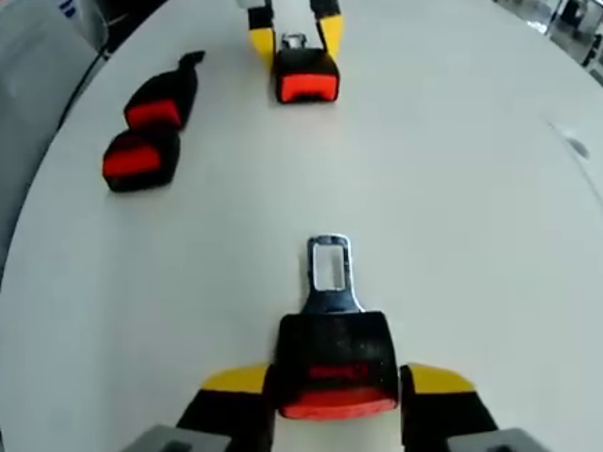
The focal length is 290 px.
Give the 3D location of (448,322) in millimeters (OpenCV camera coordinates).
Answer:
(80, 53, 140)

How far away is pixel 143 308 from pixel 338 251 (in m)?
0.115

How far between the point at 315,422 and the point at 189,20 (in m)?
0.549

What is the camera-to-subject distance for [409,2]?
475mm

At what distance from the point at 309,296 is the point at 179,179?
121mm

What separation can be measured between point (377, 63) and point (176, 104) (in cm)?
21.7

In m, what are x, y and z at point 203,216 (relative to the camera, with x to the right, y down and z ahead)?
(-0.061, -0.006, 0.173)

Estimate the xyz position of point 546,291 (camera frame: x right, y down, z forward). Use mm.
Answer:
(168, 44, 146)

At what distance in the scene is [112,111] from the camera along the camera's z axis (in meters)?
0.240

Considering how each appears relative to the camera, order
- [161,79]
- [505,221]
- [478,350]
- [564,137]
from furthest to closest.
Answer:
[564,137] → [161,79] → [505,221] → [478,350]

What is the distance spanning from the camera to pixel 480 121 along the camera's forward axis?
0.775 ft

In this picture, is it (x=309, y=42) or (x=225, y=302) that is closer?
(x=225, y=302)

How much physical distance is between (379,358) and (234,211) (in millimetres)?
118

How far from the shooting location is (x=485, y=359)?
12.7 centimetres

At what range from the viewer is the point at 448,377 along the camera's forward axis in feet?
0.279

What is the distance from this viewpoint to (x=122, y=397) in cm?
11.6

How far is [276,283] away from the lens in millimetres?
152

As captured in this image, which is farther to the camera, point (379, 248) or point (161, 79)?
point (161, 79)

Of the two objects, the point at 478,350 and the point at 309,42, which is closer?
the point at 478,350

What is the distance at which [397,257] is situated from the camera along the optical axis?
160 millimetres

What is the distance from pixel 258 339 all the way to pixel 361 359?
0.055 metres

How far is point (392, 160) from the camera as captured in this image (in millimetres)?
200

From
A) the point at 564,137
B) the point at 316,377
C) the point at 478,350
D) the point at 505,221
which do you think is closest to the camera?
the point at 316,377
